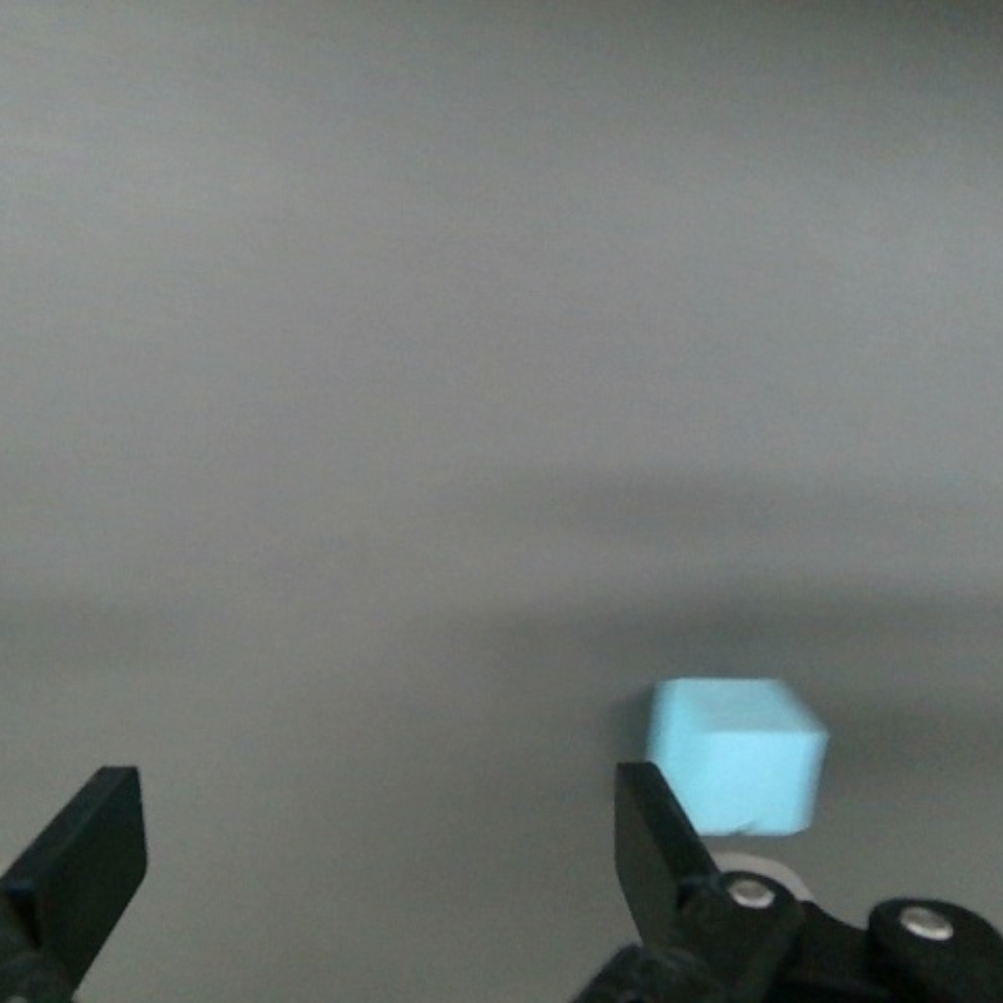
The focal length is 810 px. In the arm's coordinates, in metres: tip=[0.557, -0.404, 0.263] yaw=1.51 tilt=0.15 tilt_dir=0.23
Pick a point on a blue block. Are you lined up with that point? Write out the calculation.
Blue block: at (734, 742)
Going straight down, the gripper lands at: (390, 510)
Error right in the image: about 0.170 m
Error up in the image: about -0.111 m
Image right, in the arm's axes = (cos(yaw), sin(yaw)) = (cos(1.51), sin(1.51)) = (0.061, 0.998)
Image up, in the arm's axes = (-sin(yaw), cos(yaw)) = (-0.998, 0.061)
Move = error right * image right + error up * image up = 0.170 * (0.061, 0.998) + (-0.111) * (-0.998, 0.061) = (0.121, 0.163) m
Target = tip + move = (0.557, -0.404) + (0.121, 0.163) = (0.678, -0.241) m
Length of the move = sqrt(0.121^2 + 0.163^2) = 0.203 m
Lined up (within 0.02 m)? 0.203 >= 0.02, so no
